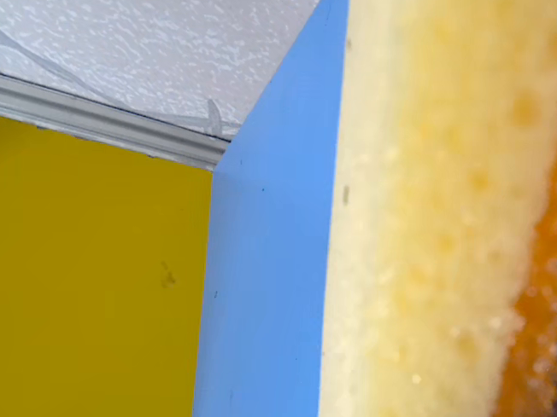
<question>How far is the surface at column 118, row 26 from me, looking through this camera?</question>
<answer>68 cm, roughly.</answer>
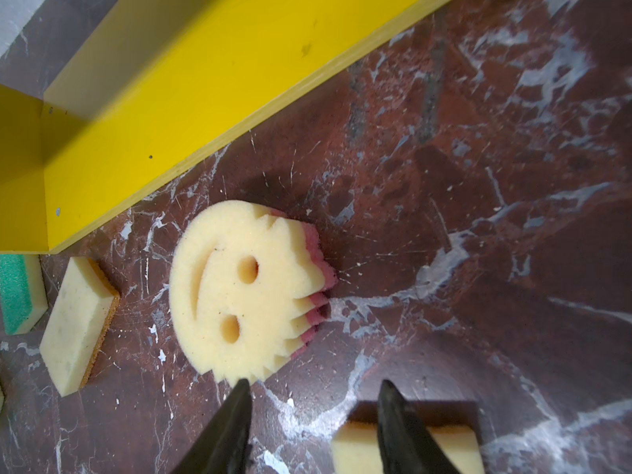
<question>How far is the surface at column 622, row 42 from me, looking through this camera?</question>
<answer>12 cm, roughly.</answer>
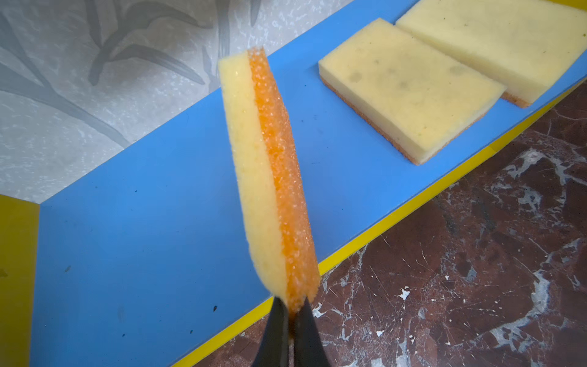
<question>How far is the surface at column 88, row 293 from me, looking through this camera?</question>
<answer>17 cm, roughly.</answer>
